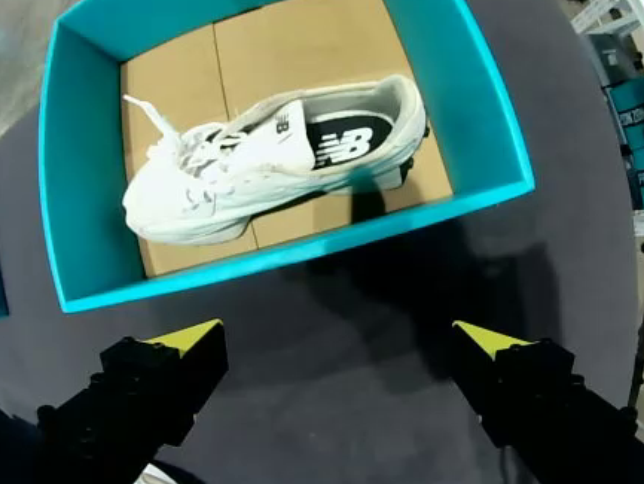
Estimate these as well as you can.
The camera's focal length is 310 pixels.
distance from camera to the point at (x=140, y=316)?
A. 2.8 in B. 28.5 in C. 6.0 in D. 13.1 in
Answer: D.
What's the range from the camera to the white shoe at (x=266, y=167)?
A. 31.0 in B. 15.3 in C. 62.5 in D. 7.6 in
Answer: D.
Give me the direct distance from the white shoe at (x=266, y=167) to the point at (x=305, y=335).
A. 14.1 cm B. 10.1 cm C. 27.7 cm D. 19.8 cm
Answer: D.
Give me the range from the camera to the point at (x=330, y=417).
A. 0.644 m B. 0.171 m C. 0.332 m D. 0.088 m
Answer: C.
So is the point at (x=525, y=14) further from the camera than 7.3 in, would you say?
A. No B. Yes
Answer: B.
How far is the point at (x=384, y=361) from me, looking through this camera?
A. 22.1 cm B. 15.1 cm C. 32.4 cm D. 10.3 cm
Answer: C.
